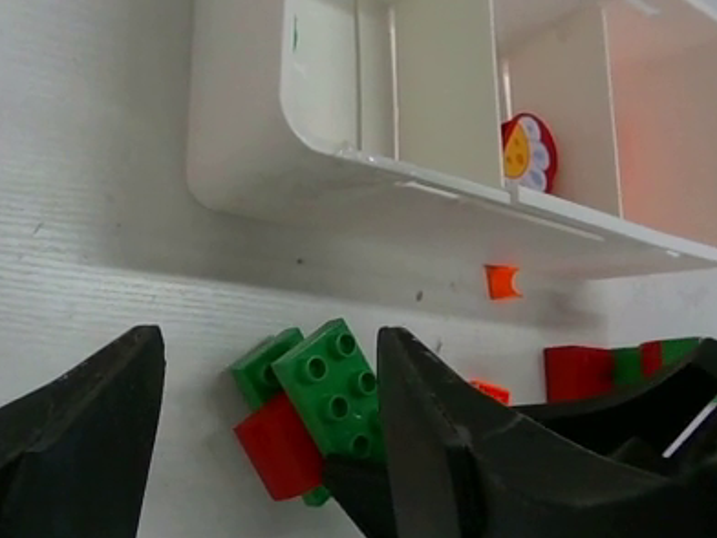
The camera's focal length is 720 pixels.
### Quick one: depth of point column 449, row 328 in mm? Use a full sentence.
The distance between the lens and point column 449, row 328 is 357 millimeters.

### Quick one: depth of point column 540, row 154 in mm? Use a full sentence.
The distance between the lens and point column 540, row 154 is 366 millimeters.

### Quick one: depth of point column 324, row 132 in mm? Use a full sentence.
The distance between the lens and point column 324, row 132 is 326 millimeters.

